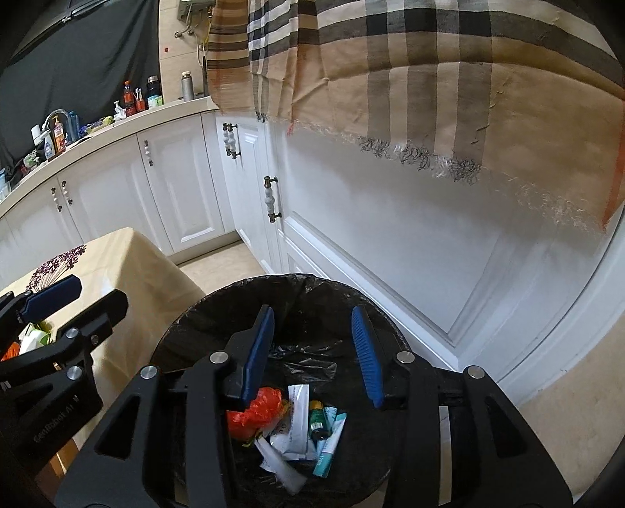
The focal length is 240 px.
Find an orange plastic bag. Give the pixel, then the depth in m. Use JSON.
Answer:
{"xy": [256, 410], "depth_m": 0.217}

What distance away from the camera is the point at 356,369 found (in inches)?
9.85

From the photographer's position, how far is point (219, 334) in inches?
10.95

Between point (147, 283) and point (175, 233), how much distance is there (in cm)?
90.6

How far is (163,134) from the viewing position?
0.76 m

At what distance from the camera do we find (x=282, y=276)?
29.3cm

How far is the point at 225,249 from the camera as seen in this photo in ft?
3.99

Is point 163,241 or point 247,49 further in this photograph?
point 163,241

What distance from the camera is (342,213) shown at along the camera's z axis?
0.36m

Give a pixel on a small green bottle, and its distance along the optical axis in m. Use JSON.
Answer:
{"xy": [317, 420], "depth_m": 0.228}

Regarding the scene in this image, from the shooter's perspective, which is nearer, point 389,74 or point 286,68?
point 389,74

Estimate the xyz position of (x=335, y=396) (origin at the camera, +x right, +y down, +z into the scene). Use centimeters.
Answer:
(2.6, 17.1, 24.6)

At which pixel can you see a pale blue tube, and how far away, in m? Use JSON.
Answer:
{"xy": [330, 446], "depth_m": 0.199}

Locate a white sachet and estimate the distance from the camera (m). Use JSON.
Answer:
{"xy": [299, 410], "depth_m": 0.241}

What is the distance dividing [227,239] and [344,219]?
1.00 metres

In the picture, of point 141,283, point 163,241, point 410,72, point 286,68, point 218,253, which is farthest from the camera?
point 218,253

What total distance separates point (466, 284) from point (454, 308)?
0.04 m

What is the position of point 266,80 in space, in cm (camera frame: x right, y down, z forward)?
(-6.9, -24.9, 28.1)

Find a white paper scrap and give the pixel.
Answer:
(279,465)

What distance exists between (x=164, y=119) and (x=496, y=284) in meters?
1.10

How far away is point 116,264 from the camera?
0.21 meters

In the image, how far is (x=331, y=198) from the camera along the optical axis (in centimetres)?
37.0
